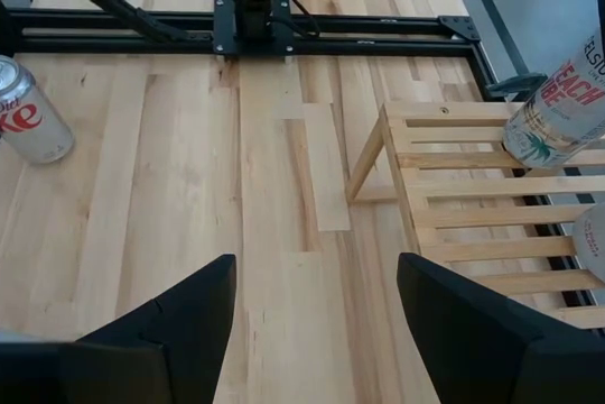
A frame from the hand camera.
How far is the silver-and-red can located at (7, 99) from the tool's pointing line, up or down, in the wrist camera image, in millimetres?
Answer:
27 up
Exercise: find the lateral displacement from the fingertips to the silver-and-red can located at (7, 99). (in millimetres)
Answer:
298 left
For the white can located at (593, 94), what's the left/right correction for the gripper, in millimetres?
Answer:
191 right
What's the camera depth reading for the white can located at (593, 94), in millimetres? Leave out the unit.
Answer:
238
By how much should the gripper move forward to bring its tips level with the silver-and-red can located at (7, 99), in millimetres? Leave out the unit.
Answer:
286
